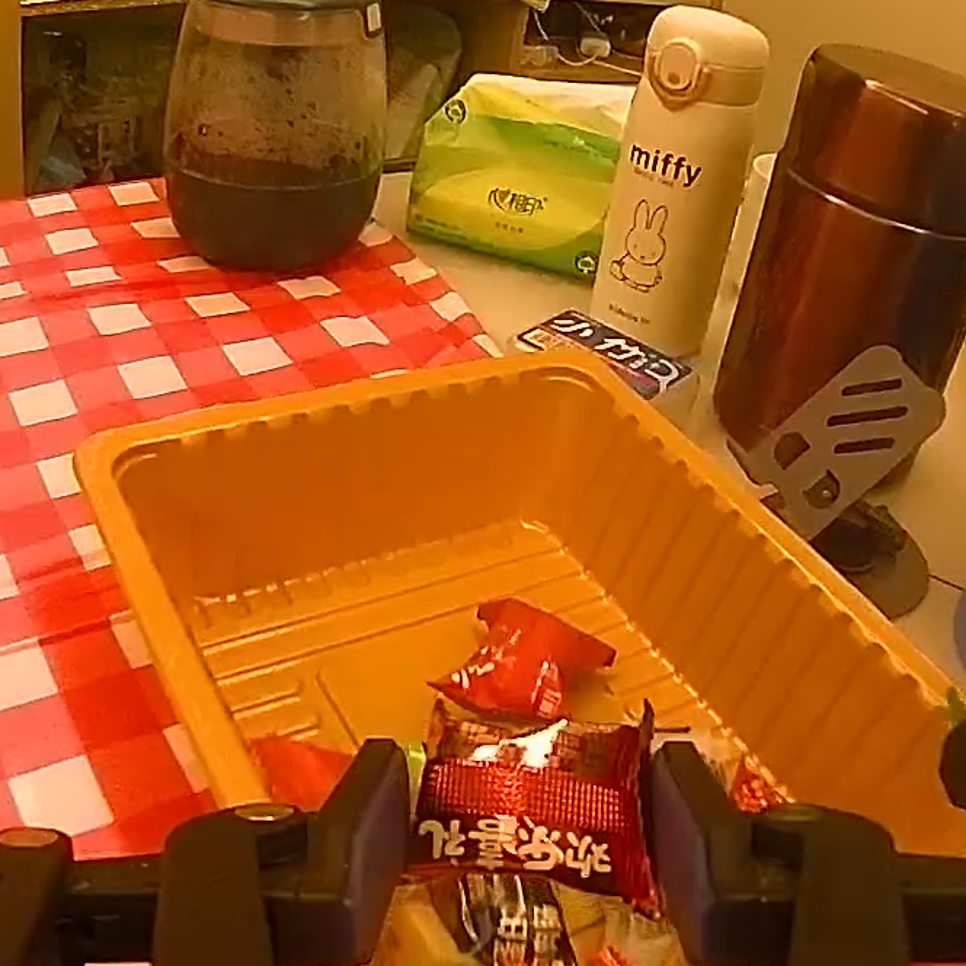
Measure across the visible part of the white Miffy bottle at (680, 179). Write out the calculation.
True span ≈ 6.5 cm
Edge pixels: (618, 167), (741, 192)
Span in pixels = sqrt((741 - 618)^2 + (192 - 167)^2) = 126 px
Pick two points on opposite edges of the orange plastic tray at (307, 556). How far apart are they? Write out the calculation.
True span ≈ 24.3 cm
Edge pixels: (111, 557), (873, 609)
Span in pixels = sqrt((873 - 111)^2 + (609 - 557)^2) = 764 px
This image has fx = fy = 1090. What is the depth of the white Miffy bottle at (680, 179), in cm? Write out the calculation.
Depth = focal length * true span / span in pixels = 1090 * 6.5 / 126 = 56.2 cm
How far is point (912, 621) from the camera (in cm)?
45.5
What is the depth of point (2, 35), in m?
0.95
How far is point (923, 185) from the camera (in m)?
0.44
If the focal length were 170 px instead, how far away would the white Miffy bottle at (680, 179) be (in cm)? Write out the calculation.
Depth = focal length * true span / span in pixels = 170 * 6.5 / 126 = 8.8 cm
